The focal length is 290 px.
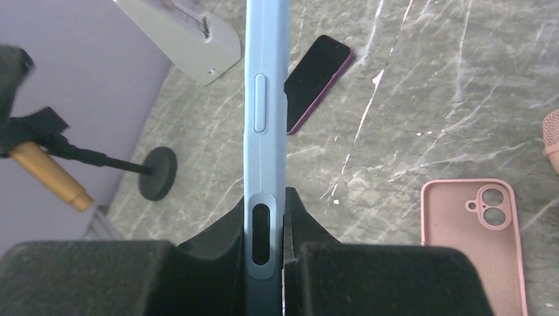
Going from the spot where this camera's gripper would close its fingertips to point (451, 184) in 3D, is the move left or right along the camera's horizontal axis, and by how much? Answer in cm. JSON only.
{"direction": "right", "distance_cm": 17.2}

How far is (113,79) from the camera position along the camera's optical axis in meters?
0.619

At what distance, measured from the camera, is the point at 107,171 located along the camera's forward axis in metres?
0.669

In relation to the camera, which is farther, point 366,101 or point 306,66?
point 306,66

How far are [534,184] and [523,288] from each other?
0.290 ft

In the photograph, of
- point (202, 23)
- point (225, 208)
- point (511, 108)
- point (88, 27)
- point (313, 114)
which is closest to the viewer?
point (511, 108)

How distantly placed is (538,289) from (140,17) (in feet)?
1.855

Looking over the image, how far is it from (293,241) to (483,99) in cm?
30.1

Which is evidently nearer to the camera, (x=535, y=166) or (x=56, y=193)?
(x=535, y=166)

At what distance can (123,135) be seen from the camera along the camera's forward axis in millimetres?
667

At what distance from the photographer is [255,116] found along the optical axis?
0.288 feet

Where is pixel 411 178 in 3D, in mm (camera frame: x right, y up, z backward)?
(137, -23, -307)

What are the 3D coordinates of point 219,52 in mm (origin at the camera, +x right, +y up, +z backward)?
(-115, 184, -502)

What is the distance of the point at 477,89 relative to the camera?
0.962 feet

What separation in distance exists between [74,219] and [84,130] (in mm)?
213

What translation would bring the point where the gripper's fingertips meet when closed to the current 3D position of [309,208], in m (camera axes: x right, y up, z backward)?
(0.037, -0.047, -0.217)

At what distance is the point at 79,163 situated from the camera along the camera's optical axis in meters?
0.619

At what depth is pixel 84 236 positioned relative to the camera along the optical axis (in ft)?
2.217

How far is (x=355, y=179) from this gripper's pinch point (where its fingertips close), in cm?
21.3

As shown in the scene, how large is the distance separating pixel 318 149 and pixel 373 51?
0.148 metres

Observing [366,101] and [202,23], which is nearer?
[366,101]

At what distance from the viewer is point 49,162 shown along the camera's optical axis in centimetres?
40.2

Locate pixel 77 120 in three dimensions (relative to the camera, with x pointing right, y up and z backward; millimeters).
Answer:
(-433, 75, -592)

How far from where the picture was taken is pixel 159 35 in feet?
1.498

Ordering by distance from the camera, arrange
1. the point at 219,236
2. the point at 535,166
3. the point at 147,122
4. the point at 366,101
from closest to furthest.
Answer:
the point at 219,236 → the point at 535,166 → the point at 366,101 → the point at 147,122

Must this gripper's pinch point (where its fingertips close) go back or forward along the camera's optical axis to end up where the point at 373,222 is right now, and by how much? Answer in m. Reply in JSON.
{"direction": "forward", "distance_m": 0.168}

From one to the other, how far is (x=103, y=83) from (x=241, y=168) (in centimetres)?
39.9
